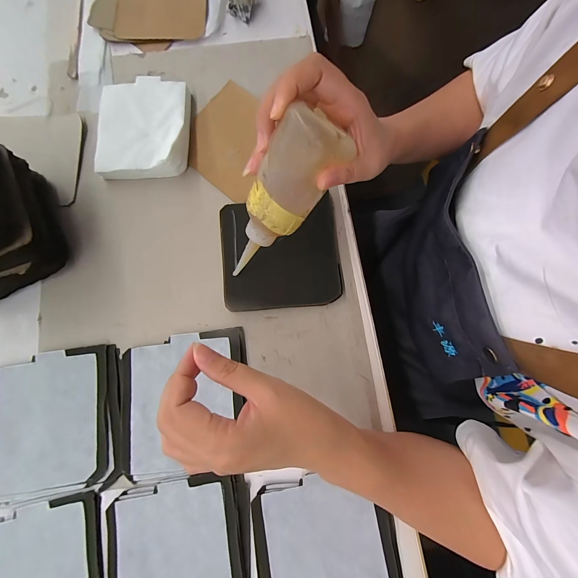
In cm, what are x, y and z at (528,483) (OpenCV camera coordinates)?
(16.4, 13.3, 18.7)

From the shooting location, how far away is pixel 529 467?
0.20 metres

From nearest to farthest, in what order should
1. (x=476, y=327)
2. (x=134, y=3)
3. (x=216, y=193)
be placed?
(x=476, y=327) → (x=216, y=193) → (x=134, y=3)

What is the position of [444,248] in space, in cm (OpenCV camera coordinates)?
(15.2, -4.0, 26.7)

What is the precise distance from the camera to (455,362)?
278 millimetres

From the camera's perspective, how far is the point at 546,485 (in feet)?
0.58

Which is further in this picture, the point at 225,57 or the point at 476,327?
the point at 225,57

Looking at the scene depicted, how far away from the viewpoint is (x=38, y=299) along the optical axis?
12.29 inches

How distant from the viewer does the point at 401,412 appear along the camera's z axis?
450 millimetres

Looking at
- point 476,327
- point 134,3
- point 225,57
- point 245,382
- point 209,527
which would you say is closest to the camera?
point 245,382

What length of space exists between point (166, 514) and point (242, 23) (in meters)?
0.61

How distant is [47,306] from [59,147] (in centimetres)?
20.5

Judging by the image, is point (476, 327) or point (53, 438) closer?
point (476, 327)

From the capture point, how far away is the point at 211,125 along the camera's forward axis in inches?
14.04

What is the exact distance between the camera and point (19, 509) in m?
0.27

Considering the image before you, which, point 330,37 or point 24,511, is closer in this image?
point 24,511

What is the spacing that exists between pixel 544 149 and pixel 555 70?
0.177 ft

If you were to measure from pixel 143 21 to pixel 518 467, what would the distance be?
735 millimetres

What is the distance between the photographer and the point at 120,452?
0.923ft

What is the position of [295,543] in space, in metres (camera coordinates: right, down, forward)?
(0.006, 0.245, 0.262)

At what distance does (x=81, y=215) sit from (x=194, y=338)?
0.697 feet

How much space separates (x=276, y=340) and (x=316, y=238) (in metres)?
0.13

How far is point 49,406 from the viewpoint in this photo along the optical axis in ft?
0.95
